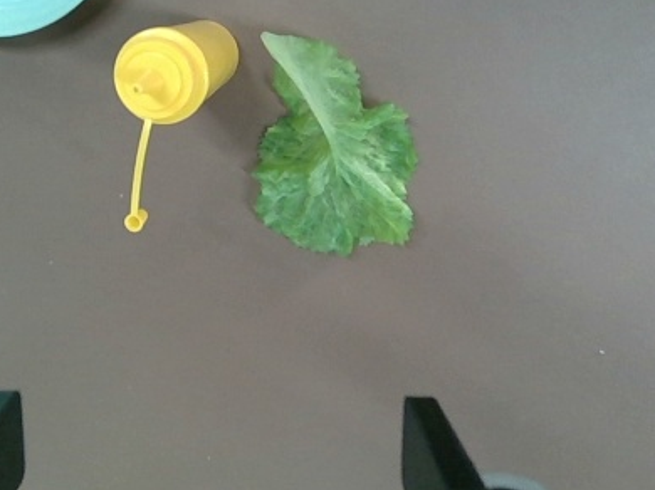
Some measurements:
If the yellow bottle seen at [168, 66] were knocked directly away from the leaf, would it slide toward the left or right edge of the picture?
left
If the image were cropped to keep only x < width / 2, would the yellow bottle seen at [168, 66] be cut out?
no
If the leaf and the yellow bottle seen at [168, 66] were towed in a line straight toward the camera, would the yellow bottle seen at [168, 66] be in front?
yes
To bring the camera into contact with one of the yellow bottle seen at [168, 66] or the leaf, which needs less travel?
the yellow bottle
